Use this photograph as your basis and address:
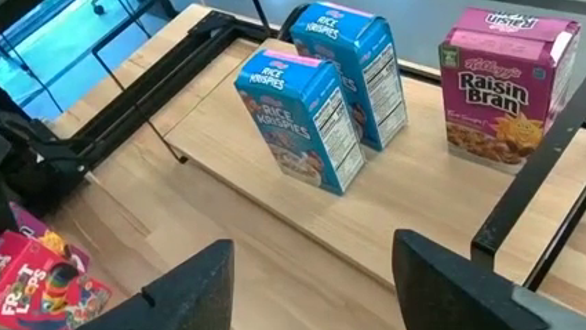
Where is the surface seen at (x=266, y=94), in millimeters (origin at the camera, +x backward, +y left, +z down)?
(-345, 21, -54)

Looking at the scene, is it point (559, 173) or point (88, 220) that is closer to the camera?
point (559, 173)

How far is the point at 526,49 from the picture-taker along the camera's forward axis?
0.278 metres

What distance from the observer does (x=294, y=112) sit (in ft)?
1.117

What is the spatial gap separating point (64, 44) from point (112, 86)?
2710mm

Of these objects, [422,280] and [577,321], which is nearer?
[577,321]

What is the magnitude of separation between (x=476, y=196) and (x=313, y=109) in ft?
0.511

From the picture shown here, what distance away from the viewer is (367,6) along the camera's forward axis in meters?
2.304

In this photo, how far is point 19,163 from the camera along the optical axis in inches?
21.47

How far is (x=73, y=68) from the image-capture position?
2791 mm

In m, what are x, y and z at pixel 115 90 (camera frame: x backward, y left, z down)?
(-0.737, 0.299, -0.125)

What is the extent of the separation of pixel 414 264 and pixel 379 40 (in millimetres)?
281

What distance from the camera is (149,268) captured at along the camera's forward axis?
19.13 inches

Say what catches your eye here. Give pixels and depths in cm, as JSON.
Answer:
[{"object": "magenta Raisin Bran box", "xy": [501, 87], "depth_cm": 30.4}]

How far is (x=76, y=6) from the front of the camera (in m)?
3.376

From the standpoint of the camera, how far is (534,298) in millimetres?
70

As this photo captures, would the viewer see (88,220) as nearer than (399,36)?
Yes

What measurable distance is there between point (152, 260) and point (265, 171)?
0.166 m
